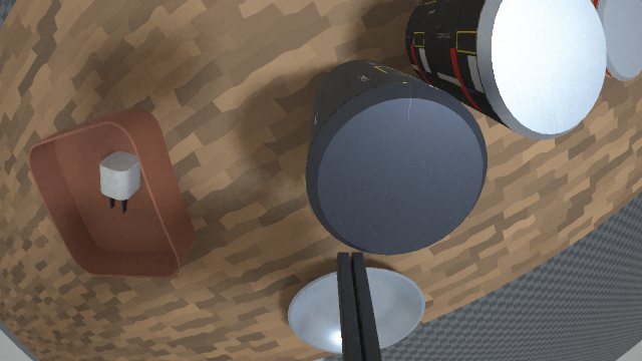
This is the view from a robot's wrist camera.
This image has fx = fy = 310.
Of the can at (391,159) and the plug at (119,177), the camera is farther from the plug.
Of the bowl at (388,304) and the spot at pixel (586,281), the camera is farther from the spot at pixel (586,281).
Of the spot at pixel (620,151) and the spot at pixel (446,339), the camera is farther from the spot at pixel (446,339).
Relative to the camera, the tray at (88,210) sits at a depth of 9.7 inches.
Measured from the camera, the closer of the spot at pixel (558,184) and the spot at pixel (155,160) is the spot at pixel (155,160).
